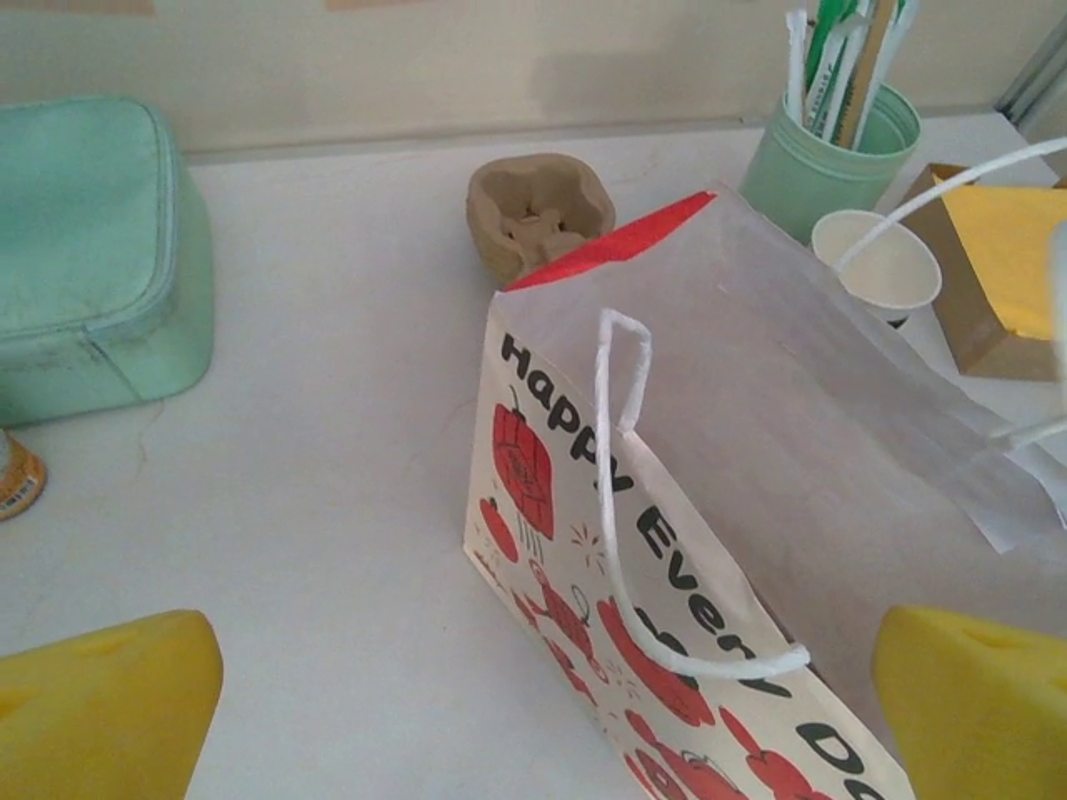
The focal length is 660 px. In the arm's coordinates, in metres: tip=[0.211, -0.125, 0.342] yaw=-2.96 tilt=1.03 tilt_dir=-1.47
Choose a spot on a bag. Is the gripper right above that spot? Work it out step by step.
Bag: pixel (842, 470)
Going straight down, the gripper lands at: (473, 777)
Gap right in the image ≈ 0.152 m
Gap up in the image ≈ 0.108 m
Image right, in the arm's axes = (cos(yaw), sin(yaw)) = (cos(-2.96), sin(-2.96)) = (-0.984, -0.181)
Image up, in the arm's axes = (-sin(yaw), cos(yaw)) = (0.181, -0.984)
Move = gap right × image right + gap up × image up = 0.152 × (-0.984, -0.181) + 0.108 × (0.181, -0.984) = (-0.130, -0.134) m
New position = tip + move = (0.211, -0.125) + (-0.130, -0.134) = (0.081, -0.259) m
Distance to move = √((-0.130)² + (-0.134)²) = 0.187 m
Lined up (within 0.02 m)? 0.187 ≥ 0.02, so no
